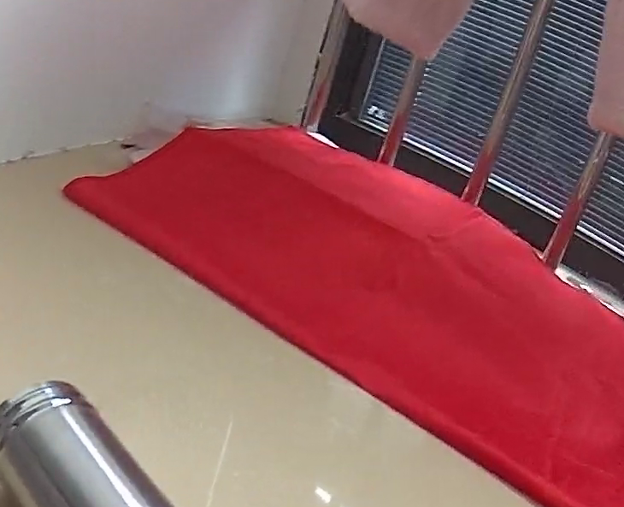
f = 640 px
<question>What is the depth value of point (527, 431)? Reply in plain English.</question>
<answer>The distance from the camera to point (527, 431) is 46.8 centimetres.</answer>
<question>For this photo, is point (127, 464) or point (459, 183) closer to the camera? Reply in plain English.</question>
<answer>Out of point (127, 464) and point (459, 183), closest to the camera is point (127, 464).</answer>
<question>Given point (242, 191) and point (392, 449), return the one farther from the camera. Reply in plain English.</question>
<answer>Of point (242, 191) and point (392, 449), the camera is farther from point (242, 191).</answer>
